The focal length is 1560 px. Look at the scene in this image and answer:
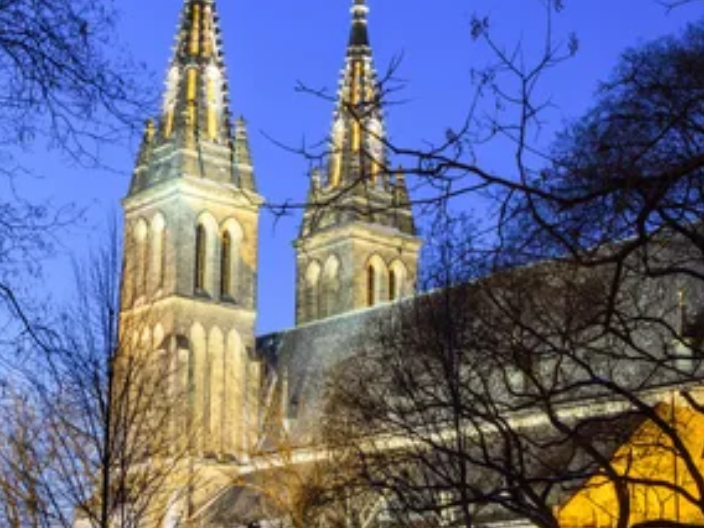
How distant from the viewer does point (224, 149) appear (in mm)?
79324

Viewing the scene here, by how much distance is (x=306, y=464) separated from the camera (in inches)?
2408

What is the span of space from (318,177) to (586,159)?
205ft

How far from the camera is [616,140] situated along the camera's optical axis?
18.1 m

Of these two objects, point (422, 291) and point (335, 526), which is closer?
point (422, 291)

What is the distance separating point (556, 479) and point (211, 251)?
203 ft

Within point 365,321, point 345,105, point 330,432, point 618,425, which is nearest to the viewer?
point 345,105

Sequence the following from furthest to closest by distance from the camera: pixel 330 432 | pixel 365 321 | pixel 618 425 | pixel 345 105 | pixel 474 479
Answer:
pixel 365 321 → pixel 474 479 → pixel 330 432 → pixel 618 425 → pixel 345 105

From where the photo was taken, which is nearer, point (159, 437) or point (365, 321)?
point (159, 437)

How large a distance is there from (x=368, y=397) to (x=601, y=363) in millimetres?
24779

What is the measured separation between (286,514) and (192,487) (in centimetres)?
333

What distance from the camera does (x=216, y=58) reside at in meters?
78.5

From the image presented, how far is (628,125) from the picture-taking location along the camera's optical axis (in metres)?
17.7

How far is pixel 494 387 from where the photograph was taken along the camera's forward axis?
188ft

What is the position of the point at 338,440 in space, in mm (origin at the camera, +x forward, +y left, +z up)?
(38582, 335, -4364)

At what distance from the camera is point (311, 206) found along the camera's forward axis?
883 centimetres

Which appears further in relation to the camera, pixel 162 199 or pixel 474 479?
pixel 162 199

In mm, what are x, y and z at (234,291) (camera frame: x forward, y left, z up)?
(79604, 5999, -1393)

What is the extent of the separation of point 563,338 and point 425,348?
7.68 meters

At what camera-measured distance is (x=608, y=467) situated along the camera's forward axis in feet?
70.5

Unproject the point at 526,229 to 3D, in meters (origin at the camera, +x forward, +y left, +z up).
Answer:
(18.49, -2.08, 0.41)

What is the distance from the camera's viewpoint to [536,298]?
2475 centimetres

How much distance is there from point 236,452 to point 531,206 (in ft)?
219
